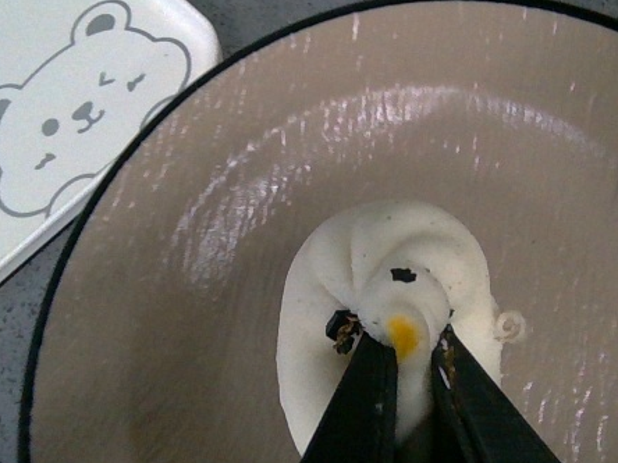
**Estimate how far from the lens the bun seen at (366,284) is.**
The bun seen at (366,284) sits about 0.091 m away.

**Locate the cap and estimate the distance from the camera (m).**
I can't tell, because I don't see any cap.

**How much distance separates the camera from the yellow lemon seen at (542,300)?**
The camera can't see the yellow lemon from here.

